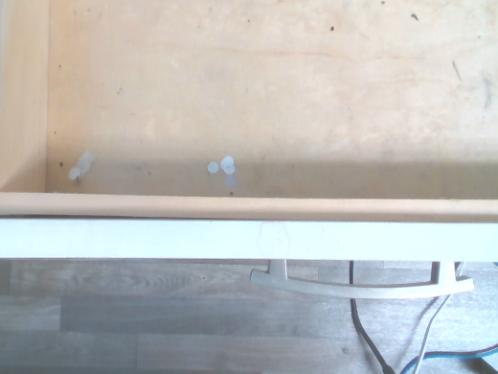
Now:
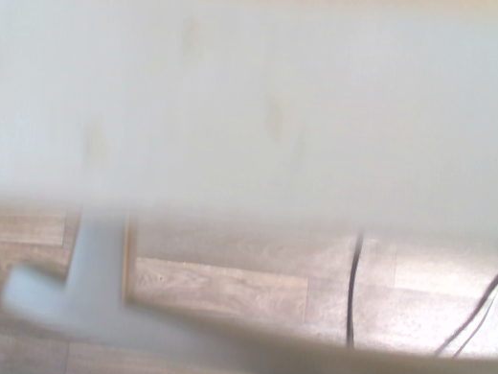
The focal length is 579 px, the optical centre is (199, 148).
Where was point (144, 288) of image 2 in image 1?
[191, 285]
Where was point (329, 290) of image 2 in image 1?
[334, 274]
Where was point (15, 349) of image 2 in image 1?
[96, 343]
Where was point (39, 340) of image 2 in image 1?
[114, 335]
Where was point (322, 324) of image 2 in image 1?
[331, 301]
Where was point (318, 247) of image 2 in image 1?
hidden
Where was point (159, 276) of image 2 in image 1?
[202, 276]
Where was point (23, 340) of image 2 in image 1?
[101, 336]
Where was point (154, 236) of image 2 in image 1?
hidden
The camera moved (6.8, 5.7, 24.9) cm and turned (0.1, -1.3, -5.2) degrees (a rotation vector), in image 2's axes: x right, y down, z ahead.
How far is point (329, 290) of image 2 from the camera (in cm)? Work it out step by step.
Match in image 1: (334, 274)
Lens distortion: small
With the camera's turn undone = (334, 274) rotated by (-0.1, 1.3, 5.2) degrees = (336, 288)
Shift in x = 336 - 329 = 7 px, too small to triangulate
Depth by eye ~ 86.3 cm
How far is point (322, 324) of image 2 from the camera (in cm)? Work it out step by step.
Match in image 1: (331, 301)
Lens distortion: small
With the camera's turn undone = (331, 301) rotated by (-0.1, 1.3, 5.2) degrees = (330, 315)
Shift in y = 315 - 324 = -9 px, too small to triangulate
Depth by eye ~ 86.0 cm
